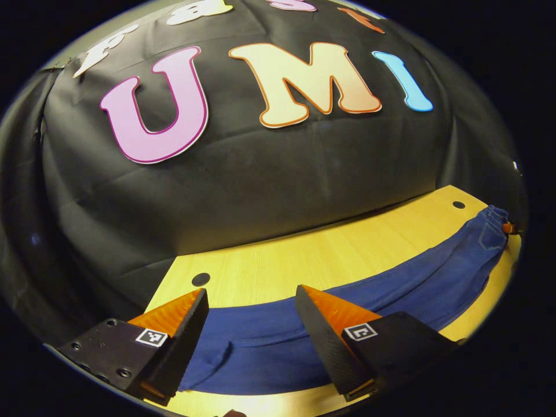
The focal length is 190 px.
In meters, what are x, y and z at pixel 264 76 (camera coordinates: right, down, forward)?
(-0.014, -0.316, 0.296)

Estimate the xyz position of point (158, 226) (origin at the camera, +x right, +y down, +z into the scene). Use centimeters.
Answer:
(-32.4, 5.5, 43.0)

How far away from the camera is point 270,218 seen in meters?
0.45

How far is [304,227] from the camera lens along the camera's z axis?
480 millimetres

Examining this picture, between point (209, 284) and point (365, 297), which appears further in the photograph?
point (209, 284)

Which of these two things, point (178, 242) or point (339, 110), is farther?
point (178, 242)

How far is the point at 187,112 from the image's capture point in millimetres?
301

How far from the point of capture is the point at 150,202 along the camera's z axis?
389 millimetres

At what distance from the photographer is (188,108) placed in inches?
11.69

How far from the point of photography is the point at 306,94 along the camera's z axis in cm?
32.5

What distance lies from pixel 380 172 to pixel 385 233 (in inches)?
6.99

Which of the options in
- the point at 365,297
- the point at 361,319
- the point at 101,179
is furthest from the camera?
the point at 101,179

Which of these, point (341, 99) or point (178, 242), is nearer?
point (341, 99)

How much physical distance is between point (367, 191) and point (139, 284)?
0.85 metres

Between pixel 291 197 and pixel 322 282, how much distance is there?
0.22 metres

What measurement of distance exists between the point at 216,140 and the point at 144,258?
48.7 centimetres

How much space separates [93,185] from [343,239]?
2.297ft

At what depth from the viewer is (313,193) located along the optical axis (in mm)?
432

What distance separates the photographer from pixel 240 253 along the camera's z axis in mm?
477

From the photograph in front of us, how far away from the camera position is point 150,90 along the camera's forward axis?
10.15 inches

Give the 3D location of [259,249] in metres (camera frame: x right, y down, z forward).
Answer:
(-0.046, 0.124, 0.475)

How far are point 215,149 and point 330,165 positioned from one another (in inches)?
10.12

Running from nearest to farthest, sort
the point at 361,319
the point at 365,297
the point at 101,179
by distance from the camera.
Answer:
the point at 361,319 → the point at 365,297 → the point at 101,179
